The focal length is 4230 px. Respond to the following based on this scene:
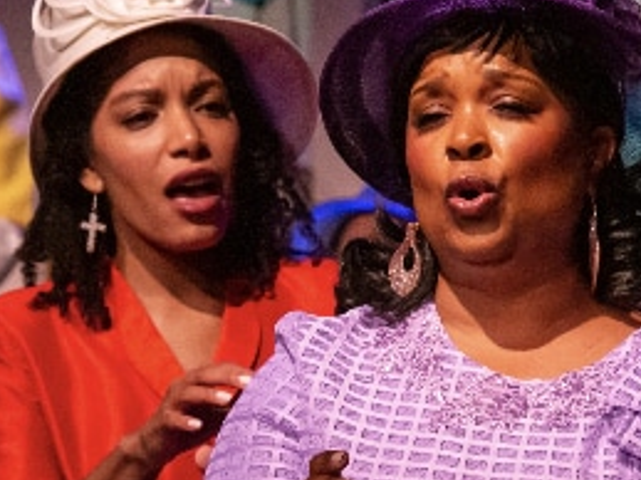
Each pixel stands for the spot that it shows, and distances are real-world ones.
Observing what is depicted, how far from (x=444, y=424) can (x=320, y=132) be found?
535cm

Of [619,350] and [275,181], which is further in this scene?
[275,181]

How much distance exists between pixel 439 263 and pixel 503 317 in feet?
0.47

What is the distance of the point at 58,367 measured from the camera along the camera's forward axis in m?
4.98

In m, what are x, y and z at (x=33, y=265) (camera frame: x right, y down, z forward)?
(-0.38, 0.03, 5.58)

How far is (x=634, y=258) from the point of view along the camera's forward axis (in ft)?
12.4

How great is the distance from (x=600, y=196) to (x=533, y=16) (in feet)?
0.66

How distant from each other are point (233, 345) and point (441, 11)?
1.35 metres

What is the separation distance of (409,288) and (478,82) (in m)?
0.25

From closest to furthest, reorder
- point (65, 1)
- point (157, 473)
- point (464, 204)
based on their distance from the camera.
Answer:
point (464, 204)
point (157, 473)
point (65, 1)

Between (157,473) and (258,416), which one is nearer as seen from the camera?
(258,416)

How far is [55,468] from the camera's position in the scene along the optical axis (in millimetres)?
4873

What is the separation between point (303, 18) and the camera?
8853 millimetres

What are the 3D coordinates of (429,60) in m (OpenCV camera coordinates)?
(0.10, -0.16, 3.77)

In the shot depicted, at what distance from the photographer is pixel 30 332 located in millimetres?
5002

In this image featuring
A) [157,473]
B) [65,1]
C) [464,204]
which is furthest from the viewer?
[65,1]

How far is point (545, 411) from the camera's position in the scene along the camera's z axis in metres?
3.53

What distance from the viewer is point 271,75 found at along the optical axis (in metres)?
5.47

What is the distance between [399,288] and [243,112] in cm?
164

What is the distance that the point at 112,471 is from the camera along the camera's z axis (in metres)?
4.46

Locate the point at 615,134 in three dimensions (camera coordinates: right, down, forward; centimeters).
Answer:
(26, -9, 381)

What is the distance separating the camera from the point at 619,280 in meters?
3.75

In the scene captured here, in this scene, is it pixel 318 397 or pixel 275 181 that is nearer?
pixel 318 397
